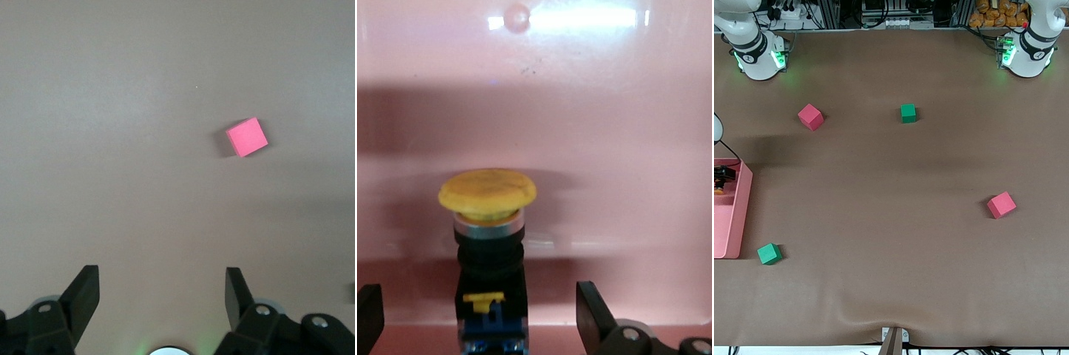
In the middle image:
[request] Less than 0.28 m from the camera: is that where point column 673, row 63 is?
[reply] yes
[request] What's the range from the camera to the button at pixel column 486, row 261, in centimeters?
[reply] about 13.5 cm
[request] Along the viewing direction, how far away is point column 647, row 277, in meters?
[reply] about 0.169 m
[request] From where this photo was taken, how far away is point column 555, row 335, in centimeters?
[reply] about 16.9 cm
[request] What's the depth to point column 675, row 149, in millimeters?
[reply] about 151 mm
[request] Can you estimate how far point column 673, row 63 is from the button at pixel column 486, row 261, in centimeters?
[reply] about 11.1 cm
